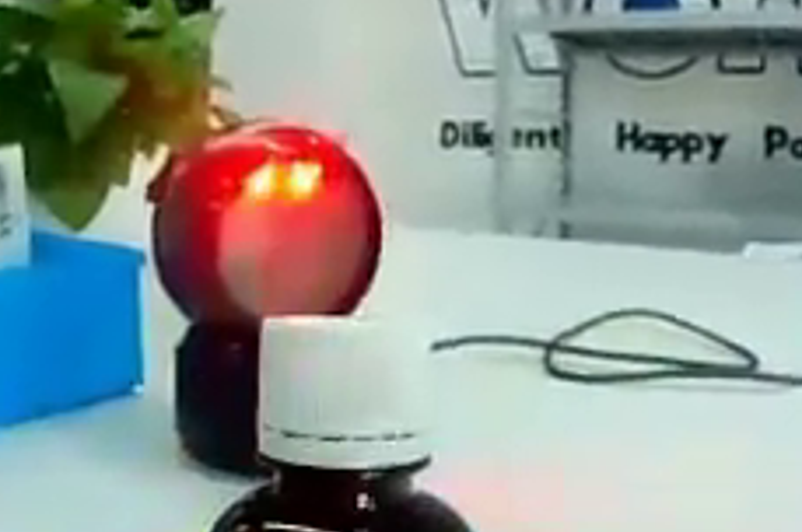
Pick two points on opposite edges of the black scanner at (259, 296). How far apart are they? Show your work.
Actual size ≈ 7.8 cm
Edges: (181, 309), (372, 279)
Size in the image = √((372 - 181)² + (309 - 279)²) = 193 px
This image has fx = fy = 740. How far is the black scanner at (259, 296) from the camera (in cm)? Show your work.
Distance = focal length · actual size / size in the image = 740 · 7.8 / 193 = 29.9 cm
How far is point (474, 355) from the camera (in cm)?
44.9
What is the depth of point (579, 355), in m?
0.43
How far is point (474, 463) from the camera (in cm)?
29.3
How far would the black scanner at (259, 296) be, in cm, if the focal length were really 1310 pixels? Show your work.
Distance = focal length · actual size / size in the image = 1310 · 7.8 / 193 = 52.9 cm
